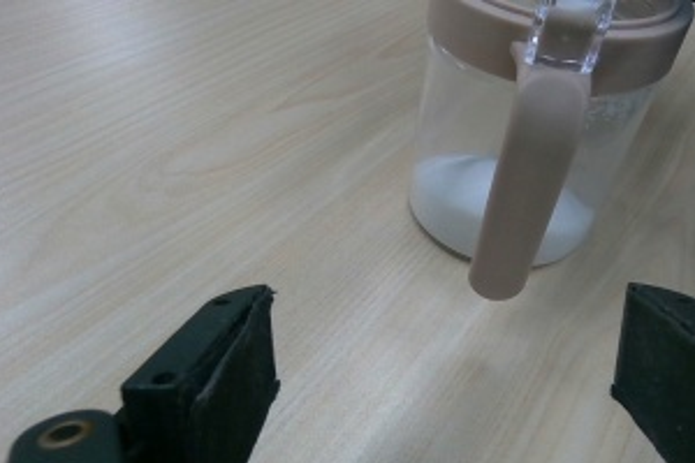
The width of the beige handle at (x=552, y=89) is 1.7 cm.
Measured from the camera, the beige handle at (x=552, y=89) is 11.8 cm away.
